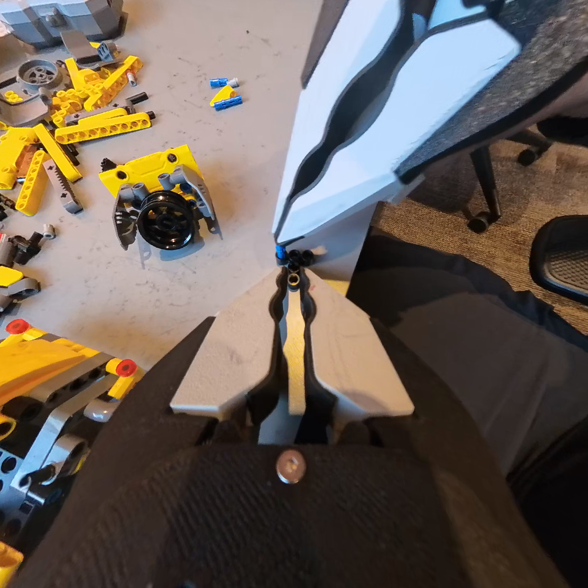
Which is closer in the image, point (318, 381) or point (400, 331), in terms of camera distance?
point (318, 381)

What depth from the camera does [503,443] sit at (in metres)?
0.19

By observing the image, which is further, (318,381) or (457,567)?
(318,381)

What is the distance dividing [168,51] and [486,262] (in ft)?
3.34

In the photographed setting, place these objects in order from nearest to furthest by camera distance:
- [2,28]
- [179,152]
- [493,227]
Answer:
[179,152]
[2,28]
[493,227]

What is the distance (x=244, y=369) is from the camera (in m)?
0.07

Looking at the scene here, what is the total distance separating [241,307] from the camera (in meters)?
0.10

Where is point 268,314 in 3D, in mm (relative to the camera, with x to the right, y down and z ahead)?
(-10, 8, 96)

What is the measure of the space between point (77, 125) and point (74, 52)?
9.3 centimetres

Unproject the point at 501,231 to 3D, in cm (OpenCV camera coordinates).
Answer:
(75.7, -22.7, 89.8)

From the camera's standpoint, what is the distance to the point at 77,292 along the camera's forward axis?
0.16m

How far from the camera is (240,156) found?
0.19 meters

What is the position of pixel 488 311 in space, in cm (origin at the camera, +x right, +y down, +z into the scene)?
(18.4, 1.7, 23.3)

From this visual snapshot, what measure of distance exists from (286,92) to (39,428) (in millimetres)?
272

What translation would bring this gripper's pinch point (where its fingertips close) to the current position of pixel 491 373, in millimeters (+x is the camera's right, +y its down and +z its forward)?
(169, 83, 59)

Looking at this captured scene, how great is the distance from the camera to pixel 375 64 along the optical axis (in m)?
0.09

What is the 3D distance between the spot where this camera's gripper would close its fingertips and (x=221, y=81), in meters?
0.19

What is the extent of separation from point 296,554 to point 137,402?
5.1 centimetres

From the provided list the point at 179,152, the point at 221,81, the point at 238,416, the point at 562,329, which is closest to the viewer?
the point at 238,416

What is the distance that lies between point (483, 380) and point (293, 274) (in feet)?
0.63

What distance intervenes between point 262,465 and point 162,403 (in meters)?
0.03

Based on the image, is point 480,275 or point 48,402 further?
point 480,275

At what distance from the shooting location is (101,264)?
0.544ft

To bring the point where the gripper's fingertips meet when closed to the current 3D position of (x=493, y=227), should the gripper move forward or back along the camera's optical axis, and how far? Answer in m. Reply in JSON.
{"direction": "forward", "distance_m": 0.752}

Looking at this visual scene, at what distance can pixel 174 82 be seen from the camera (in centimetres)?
22.3

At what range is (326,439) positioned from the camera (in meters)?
0.13

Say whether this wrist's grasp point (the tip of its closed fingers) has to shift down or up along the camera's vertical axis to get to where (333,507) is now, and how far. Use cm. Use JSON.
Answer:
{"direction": "down", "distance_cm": 5.3}
